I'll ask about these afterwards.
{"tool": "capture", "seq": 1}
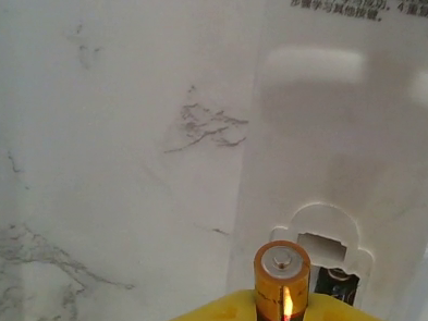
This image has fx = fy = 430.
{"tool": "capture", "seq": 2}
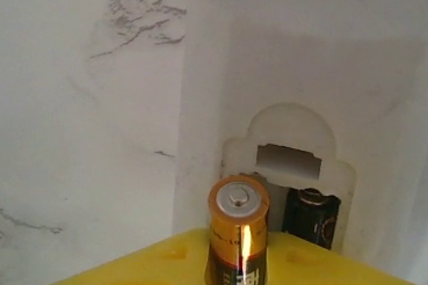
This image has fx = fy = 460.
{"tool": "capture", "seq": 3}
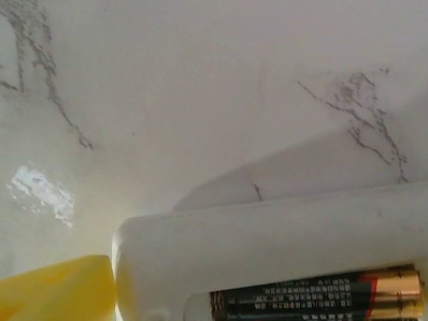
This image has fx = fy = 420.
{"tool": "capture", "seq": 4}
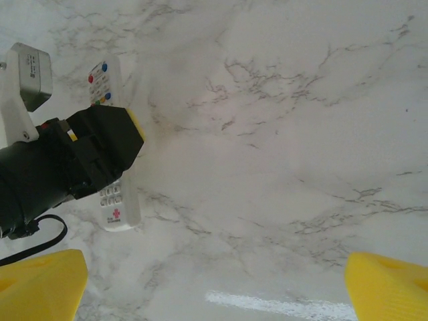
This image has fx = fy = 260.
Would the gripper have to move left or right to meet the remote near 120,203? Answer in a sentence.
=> For the remote near 120,203, it's left.
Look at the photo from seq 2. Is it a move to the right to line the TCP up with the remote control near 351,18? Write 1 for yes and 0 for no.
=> 1
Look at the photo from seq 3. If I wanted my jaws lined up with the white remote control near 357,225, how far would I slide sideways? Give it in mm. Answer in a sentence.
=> I'd say 19 mm right.
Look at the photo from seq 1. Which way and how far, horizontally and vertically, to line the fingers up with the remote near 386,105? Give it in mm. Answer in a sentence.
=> The offset is 22 mm right and 43 mm up.
